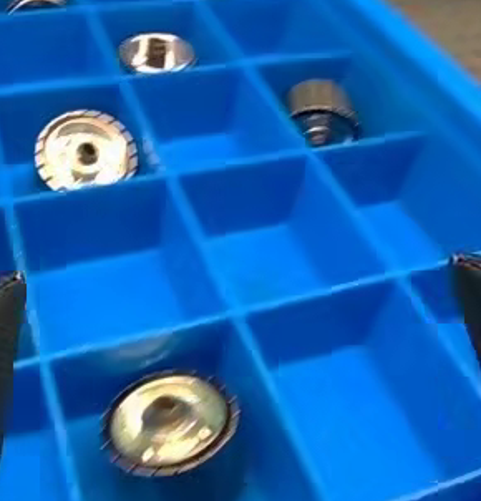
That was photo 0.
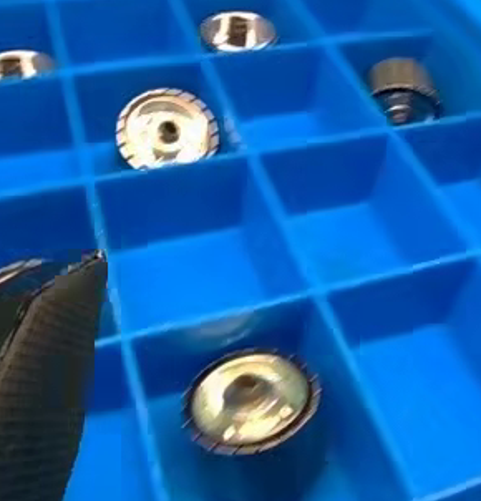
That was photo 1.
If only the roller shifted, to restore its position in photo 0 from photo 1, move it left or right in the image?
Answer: left
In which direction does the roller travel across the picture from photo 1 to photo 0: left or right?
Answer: left
